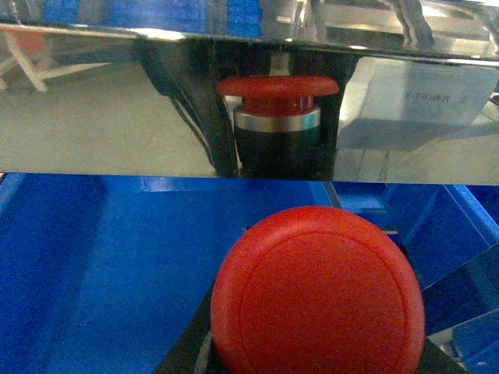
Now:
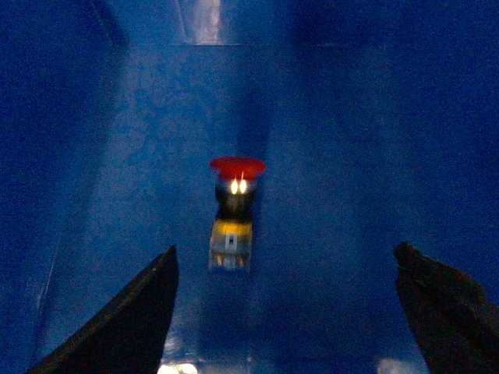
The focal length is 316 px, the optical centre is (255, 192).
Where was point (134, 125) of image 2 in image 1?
[107, 242]
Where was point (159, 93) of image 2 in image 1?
[124, 222]
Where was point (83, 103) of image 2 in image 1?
[76, 230]
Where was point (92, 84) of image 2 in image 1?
[81, 218]
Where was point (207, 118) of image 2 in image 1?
[155, 235]
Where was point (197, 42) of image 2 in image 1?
[152, 190]
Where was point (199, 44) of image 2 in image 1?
[153, 191]
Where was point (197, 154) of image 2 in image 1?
[148, 258]
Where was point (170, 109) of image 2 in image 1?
[131, 231]
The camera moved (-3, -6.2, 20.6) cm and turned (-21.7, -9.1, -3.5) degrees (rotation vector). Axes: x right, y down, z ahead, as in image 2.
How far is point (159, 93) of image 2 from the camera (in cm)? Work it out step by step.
Match in image 1: (124, 222)
Lens distortion: small
Without the rotation = (124, 222) rotated by (21.7, 9.1, 3.5) degrees = (178, 95)
Disparity in x = 178 − 159 = 19 px
Pixels from centre = 178 − 255 = -77 px
Depth = (focal length × move right − pixels from centre × move ahead) / disparity = (316 × (-3) − (-77) × 20.6) / 19 = (-948 − (-1586.2)) / 19 = 638.2 / 19 = 33.6 cm
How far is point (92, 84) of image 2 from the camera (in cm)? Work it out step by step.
Match in image 1: (81, 218)
Lens distortion: small
Without the rotation = (81, 218) rotated by (21.7, 9.1, 3.5) degrees = (138, 89)
Disparity in x = 138 − 92 = 46 px
Pixels from centre = 138 − 255 = -117 px
Depth = (focal length × move right − pixels from centre × move ahead) / disparity = (316 × (-3) − (-117) × 20.6) / 46 = (-948 − (-2410.2)) / 46 = 1462.2 / 46 = 31.8 cm
